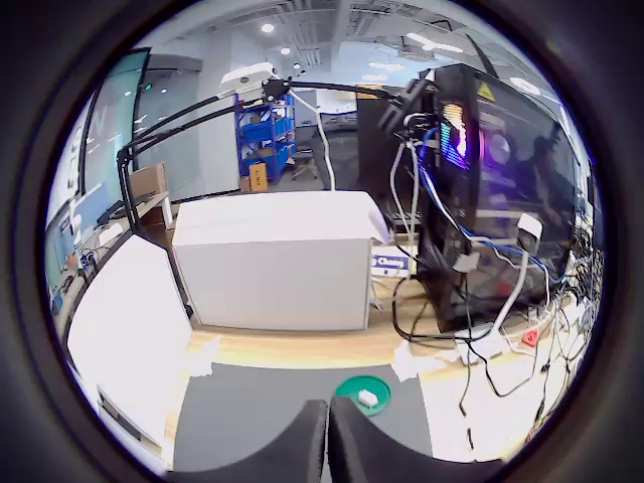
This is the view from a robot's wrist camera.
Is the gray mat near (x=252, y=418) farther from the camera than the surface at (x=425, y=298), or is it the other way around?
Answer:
The surface at (x=425, y=298)
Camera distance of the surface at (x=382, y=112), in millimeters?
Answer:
Roughly 565 mm
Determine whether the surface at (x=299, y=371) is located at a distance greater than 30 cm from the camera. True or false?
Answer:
True
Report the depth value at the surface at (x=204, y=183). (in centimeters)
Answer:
Roughly 429.3 cm
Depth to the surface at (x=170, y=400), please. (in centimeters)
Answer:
Roughly 33.2 cm
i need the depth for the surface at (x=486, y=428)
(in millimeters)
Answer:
Roughly 241 mm
